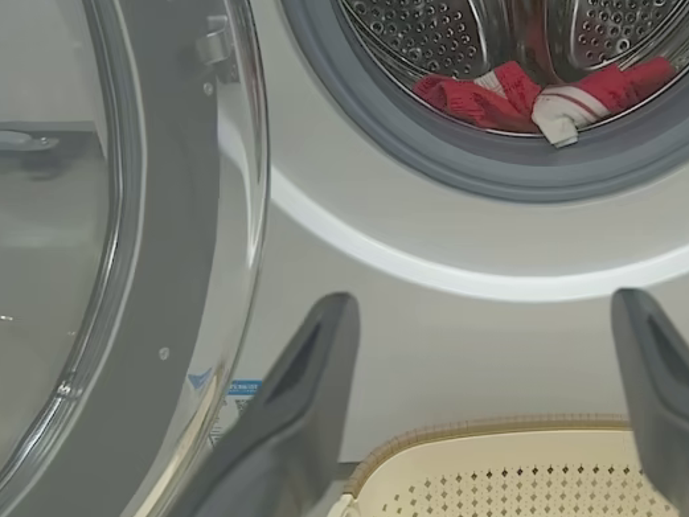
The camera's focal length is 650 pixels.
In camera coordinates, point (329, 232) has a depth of 42.3 cm.
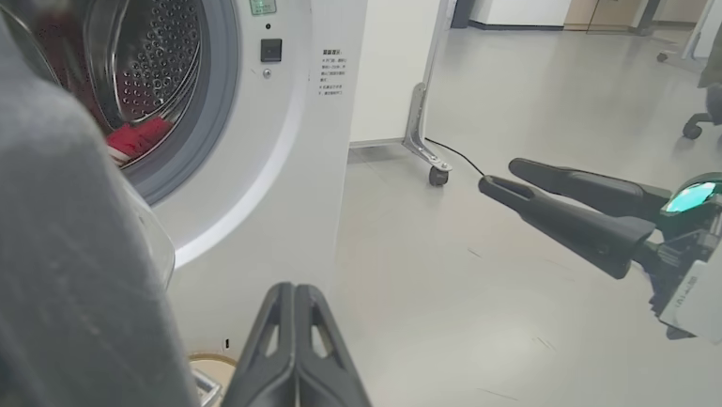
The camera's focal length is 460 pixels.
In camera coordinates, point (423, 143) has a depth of 129.8 cm.
